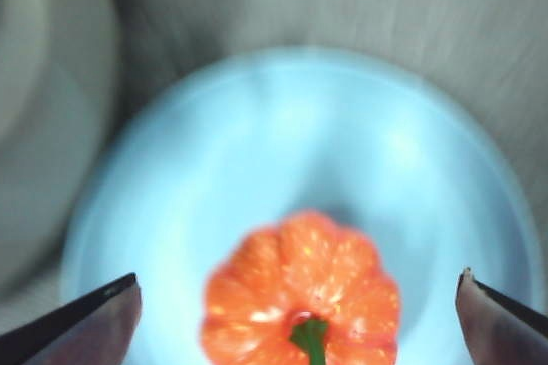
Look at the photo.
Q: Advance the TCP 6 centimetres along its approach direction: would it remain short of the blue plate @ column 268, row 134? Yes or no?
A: Yes
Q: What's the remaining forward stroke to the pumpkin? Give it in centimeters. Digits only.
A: 2.0
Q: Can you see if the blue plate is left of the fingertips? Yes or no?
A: Yes
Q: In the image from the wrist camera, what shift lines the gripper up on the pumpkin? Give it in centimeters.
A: 0.2 right, then 1.7 down
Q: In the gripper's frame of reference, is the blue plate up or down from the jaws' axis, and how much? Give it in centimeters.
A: 2.1 up
